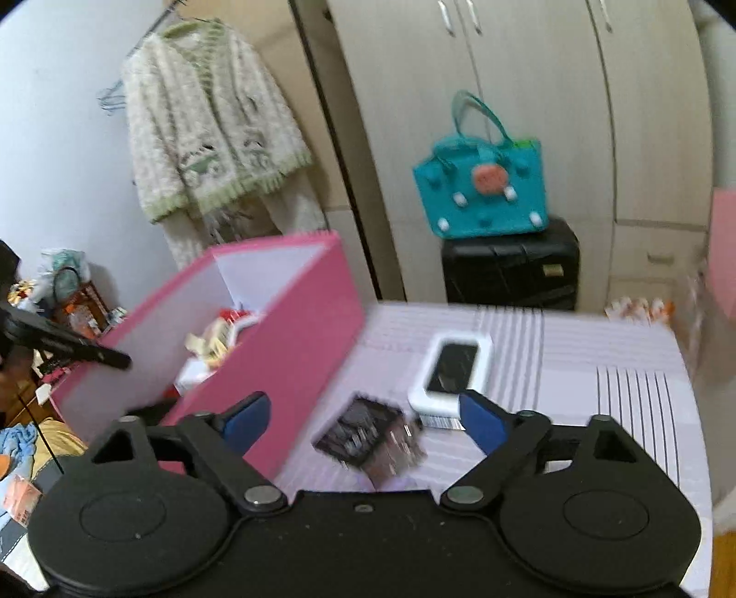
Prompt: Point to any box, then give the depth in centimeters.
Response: x=276, y=350, 25 cm

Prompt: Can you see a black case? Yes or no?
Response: yes

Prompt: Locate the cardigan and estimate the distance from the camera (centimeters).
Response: x=207, y=120, 81 cm

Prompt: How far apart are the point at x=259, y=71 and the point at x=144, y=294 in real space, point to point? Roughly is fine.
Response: approx. 108 cm

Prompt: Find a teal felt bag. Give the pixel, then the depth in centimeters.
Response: x=480, y=184, 69 cm

